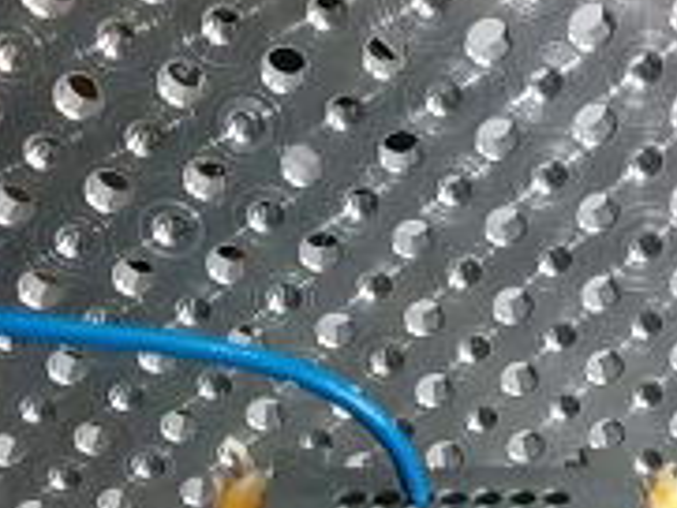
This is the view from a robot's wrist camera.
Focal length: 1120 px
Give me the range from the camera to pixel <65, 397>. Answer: Measured from the camera, pixel <65, 397> is 261 millimeters away.
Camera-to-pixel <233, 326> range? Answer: Along the camera's viewing axis, pixel <233, 326> is 253 millimeters out.
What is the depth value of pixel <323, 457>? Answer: Pixel <323, 457> is at a depth of 269 millimeters.
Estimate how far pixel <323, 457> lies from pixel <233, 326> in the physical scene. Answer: The 3D distance between pixel <233, 326> and pixel <323, 457> comes to 41 millimeters.
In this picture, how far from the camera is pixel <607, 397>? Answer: As far as I can tell, pixel <607, 397> is 262 millimeters from the camera.
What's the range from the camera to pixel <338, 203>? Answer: Pixel <338, 203> lies at roughly 238 millimeters from the camera.
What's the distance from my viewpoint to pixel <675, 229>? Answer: From the lens, pixel <675, 229> is about 241 millimeters away.
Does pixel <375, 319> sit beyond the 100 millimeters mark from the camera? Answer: Yep.
